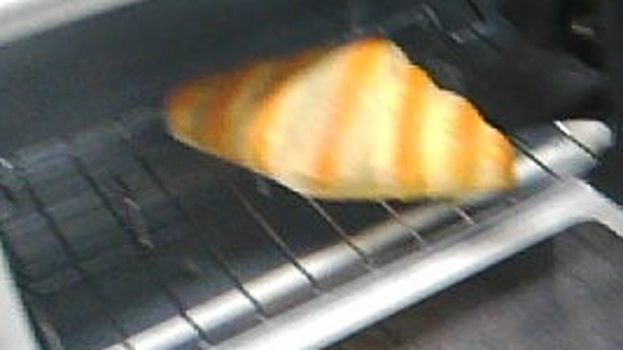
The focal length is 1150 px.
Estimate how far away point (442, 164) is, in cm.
46.0
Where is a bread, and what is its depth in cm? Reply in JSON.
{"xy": [334, 122], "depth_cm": 45.6}
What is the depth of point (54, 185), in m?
0.54
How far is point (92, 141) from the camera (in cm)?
56.1
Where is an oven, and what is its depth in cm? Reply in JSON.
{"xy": [185, 339], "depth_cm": 46.0}
